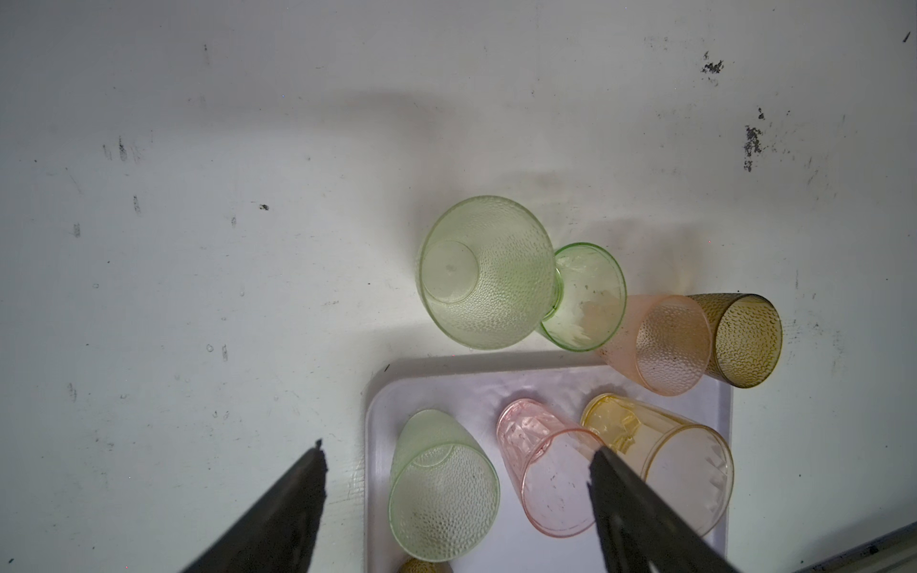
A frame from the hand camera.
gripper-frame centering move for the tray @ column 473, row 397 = 0.02 metres to the right and 0.13 metres down.
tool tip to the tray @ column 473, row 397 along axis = 0.16 metres.
